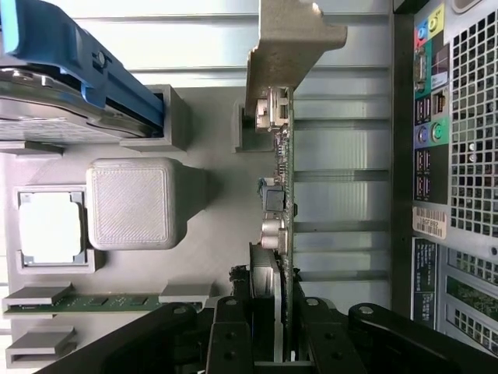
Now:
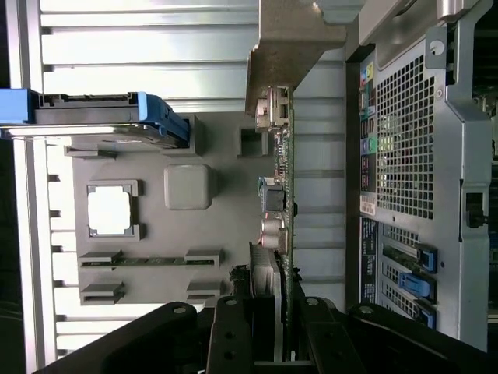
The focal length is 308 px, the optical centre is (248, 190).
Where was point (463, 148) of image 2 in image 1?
out of view
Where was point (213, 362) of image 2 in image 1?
on the gripper
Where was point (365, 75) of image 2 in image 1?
[425, 30]
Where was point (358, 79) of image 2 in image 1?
[411, 37]
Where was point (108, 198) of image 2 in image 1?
[49, 210]
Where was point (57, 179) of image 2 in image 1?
out of view
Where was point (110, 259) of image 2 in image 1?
[49, 300]
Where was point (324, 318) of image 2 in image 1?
on the gripper
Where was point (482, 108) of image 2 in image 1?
out of view
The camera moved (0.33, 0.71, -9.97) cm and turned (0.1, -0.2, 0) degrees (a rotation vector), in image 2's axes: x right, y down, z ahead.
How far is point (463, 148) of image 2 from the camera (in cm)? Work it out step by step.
Match in image 1: out of view, so can't triangulate
Depth ≈ 16.9 cm
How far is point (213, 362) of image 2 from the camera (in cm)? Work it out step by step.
Match in image 1: it moves with the camera, so can't triangulate
Depth ≈ 7.3 cm
